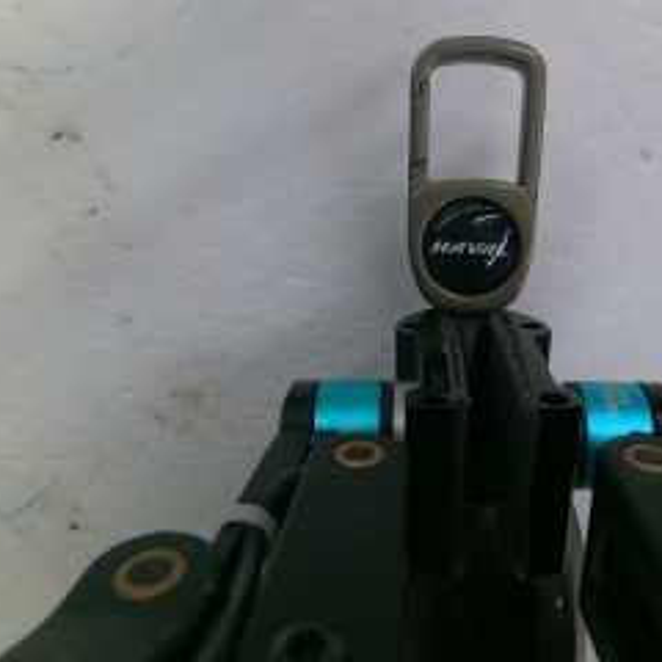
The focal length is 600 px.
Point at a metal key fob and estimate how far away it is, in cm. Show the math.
Position in the image: (470, 213)
Endpoints: (471, 311), (479, 38)
Size in the image = √((479 − 471)² + (311 − 38)²) = 273 px
Physical size ≈ 3.9 cm
Distance = focal length × physical size ÷ size in the image = 600 × 3.9 ÷ 273 = 8.6 cm
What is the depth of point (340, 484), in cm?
6.7
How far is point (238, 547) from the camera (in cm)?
6.4
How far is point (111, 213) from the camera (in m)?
0.113
